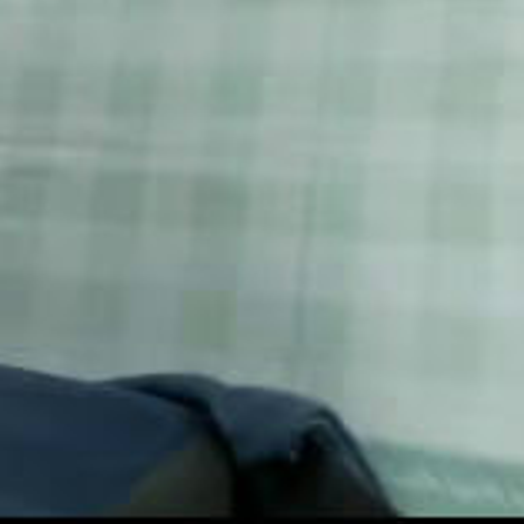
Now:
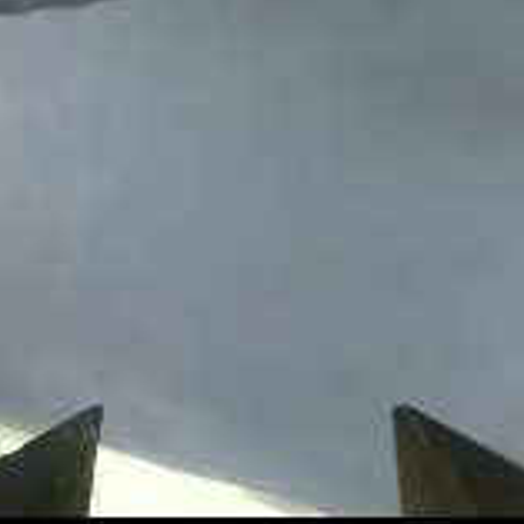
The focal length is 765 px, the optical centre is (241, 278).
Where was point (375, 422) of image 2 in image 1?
out of view
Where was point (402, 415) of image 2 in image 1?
on the gripper
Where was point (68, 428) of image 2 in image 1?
on the gripper
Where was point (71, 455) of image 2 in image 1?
on the gripper
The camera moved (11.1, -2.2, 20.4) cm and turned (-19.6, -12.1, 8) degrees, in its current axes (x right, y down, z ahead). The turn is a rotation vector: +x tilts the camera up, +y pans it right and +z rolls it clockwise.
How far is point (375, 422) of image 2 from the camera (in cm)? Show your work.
Match in image 1: out of view, so can't triangulate
Depth ≈ 28.3 cm
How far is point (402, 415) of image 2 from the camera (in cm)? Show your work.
Match in image 1: it moves with the camera, so can't triangulate
Depth ≈ 19.0 cm
